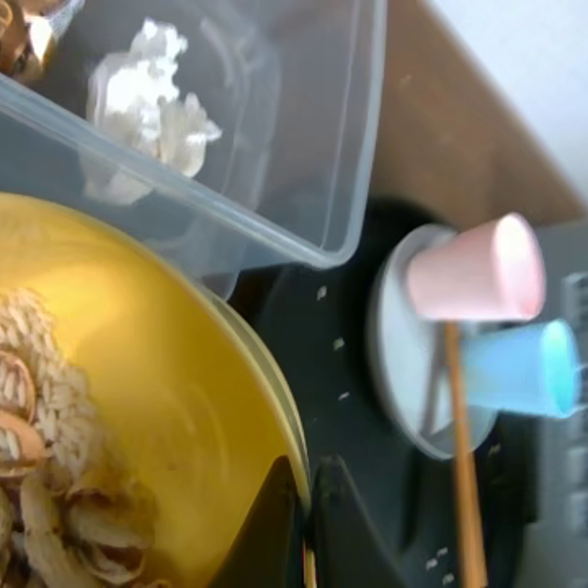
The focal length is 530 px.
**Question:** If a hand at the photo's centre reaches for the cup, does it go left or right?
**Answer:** right

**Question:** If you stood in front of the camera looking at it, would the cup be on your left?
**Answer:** yes

